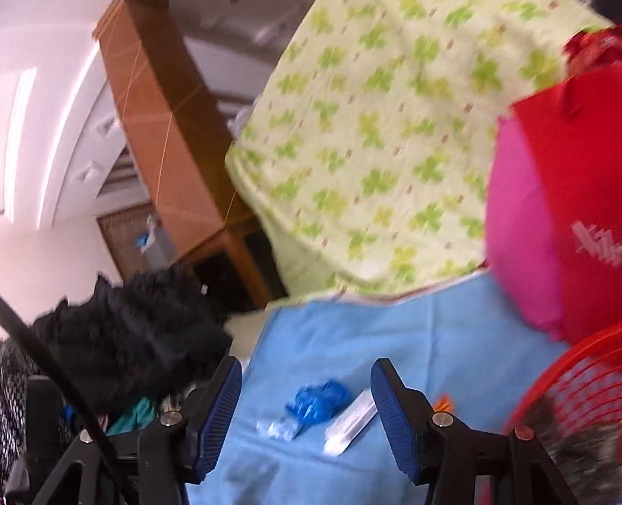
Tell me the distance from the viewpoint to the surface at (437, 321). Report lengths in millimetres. Estimated at 541 millimetres.
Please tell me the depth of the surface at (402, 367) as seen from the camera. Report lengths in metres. 0.456 metres, roughly.
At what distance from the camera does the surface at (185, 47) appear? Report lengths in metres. The surface at (185, 47) sits about 1.318 metres away.
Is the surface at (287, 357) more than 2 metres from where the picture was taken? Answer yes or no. No
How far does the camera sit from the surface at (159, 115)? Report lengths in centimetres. Approximately 112.2 centimetres.
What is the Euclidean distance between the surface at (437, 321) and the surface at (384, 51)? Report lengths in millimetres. Approximately 936 millimetres.
